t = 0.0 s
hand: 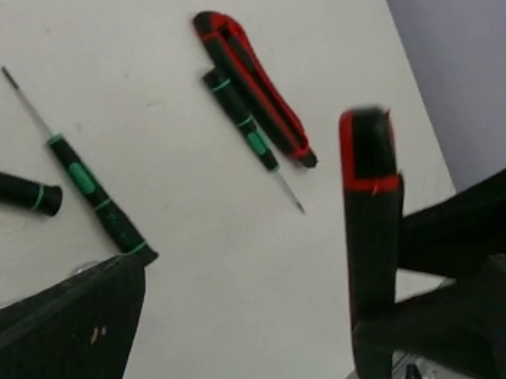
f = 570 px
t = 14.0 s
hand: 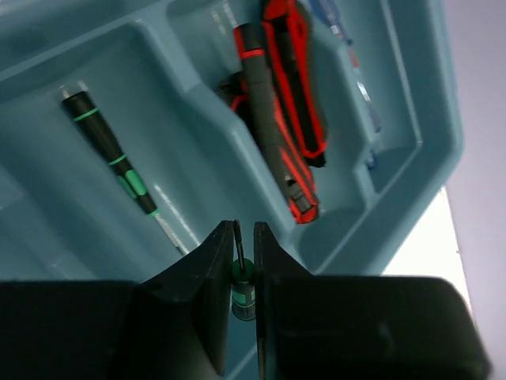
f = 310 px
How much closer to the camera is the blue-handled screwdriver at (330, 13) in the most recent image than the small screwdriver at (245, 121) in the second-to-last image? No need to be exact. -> 15 centimetres
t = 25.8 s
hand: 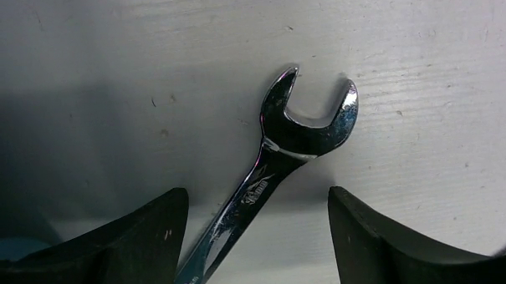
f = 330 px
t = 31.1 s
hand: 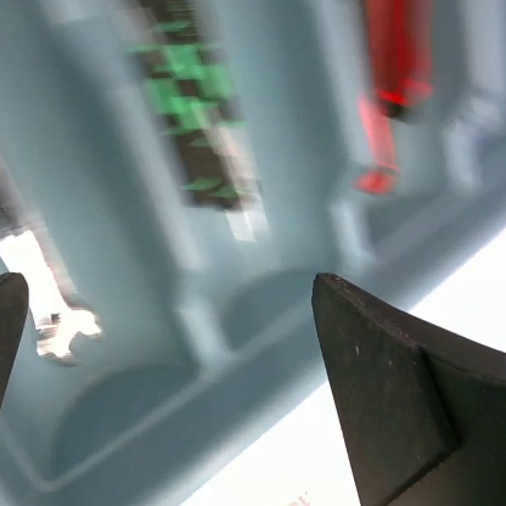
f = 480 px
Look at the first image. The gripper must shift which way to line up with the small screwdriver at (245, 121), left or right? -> left
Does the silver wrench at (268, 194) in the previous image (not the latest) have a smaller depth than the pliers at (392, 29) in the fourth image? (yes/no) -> yes
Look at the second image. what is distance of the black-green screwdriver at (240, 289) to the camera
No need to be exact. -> about 12 centimetres
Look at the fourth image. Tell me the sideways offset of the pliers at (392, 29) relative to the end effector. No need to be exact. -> right 14 centimetres
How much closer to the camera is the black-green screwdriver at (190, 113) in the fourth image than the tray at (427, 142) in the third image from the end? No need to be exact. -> 8 centimetres
